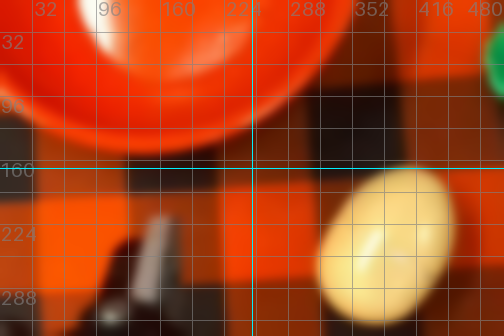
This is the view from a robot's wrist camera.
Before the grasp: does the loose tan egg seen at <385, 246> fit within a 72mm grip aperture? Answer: Yes.
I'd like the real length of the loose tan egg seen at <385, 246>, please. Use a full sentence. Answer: The actual length of the loose tan egg seen at <385, 246> is close to 63mm.
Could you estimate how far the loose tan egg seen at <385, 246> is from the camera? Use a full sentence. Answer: From the lens, the loose tan egg seen at <385, 246> is about 249mm away.
